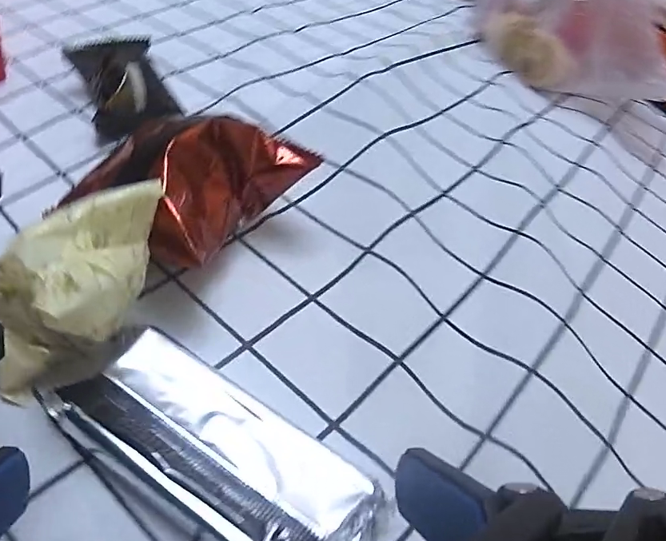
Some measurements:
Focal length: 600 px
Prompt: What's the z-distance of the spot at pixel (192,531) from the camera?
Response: Approx. 173 mm

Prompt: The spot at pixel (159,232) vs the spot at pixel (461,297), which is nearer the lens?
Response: The spot at pixel (159,232)

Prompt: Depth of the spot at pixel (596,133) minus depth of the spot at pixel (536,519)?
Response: Approx. 331 mm

